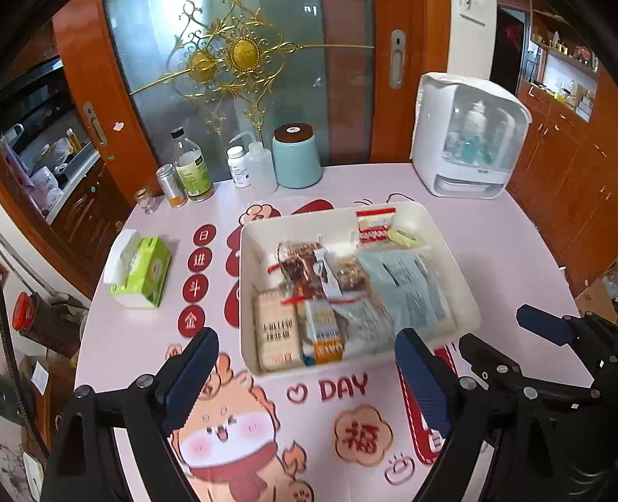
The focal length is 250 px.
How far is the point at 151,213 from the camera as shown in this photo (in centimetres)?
58.7

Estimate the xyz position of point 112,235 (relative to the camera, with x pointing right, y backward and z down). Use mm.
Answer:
(-1277, -1242, -119)

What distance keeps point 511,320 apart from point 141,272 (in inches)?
27.39

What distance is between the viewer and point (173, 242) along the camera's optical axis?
508mm

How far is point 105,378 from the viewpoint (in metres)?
0.306

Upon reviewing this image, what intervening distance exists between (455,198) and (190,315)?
2.151ft

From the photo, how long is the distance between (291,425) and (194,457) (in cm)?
16.2

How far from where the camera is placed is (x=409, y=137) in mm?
605

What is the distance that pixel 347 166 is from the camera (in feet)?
2.103

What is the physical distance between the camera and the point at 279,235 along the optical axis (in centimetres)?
42.8

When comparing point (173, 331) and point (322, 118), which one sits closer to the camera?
point (173, 331)

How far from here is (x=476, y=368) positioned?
10.9 cm

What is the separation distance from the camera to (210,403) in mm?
297

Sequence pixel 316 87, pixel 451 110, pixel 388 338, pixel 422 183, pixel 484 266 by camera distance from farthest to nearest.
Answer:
1. pixel 422 183
2. pixel 316 87
3. pixel 484 266
4. pixel 451 110
5. pixel 388 338

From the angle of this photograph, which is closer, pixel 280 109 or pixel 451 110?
pixel 451 110

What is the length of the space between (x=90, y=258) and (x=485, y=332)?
170.3cm

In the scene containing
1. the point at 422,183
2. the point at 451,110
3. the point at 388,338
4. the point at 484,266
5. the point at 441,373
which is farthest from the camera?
the point at 422,183

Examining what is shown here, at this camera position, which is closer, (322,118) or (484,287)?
(484,287)

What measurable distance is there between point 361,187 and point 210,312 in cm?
43.7

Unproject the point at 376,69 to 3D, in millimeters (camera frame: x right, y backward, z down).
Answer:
(164, -463, -437)

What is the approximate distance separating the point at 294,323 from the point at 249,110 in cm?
50.7

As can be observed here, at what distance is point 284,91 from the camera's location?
0.507m

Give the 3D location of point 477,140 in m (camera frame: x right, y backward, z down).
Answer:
(0.389, -0.433, -0.260)
